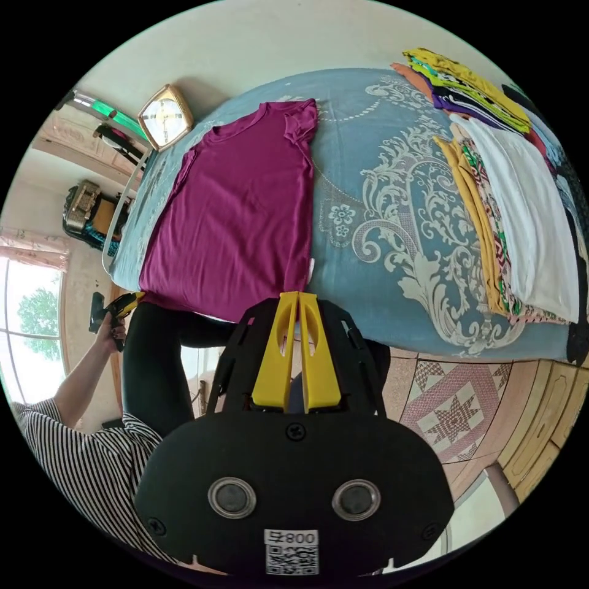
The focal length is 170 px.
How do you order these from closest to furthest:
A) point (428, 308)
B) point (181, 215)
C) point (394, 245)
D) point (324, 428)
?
point (324, 428) < point (428, 308) < point (394, 245) < point (181, 215)

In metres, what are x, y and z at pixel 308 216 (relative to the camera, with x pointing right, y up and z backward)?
(0.020, 0.140, -0.266)

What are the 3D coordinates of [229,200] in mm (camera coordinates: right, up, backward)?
(-155, 228, -339)

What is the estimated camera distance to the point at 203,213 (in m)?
0.373

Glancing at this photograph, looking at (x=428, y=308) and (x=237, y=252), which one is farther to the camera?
(x=237, y=252)

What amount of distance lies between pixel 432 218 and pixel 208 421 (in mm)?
326

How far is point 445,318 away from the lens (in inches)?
6.99

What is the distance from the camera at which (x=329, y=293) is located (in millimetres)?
241

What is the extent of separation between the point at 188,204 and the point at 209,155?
216 millimetres

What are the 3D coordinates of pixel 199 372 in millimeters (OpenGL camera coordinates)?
(-757, -555, -1134)

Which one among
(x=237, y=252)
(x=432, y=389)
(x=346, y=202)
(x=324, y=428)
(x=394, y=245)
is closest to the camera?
(x=324, y=428)

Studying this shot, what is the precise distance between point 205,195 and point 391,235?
0.471 metres

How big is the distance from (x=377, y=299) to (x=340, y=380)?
17.8 centimetres

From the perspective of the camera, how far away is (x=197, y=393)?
1077 millimetres

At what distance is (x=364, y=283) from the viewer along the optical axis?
225mm

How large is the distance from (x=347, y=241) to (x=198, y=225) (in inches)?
14.44

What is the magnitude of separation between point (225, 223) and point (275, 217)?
4.93 inches

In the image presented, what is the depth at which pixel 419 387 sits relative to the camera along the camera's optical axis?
62.0cm

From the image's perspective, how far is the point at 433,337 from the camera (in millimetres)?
190

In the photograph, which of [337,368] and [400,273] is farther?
[400,273]

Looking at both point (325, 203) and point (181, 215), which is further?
point (181, 215)

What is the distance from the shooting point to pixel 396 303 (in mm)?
206

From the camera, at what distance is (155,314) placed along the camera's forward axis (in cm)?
39.8
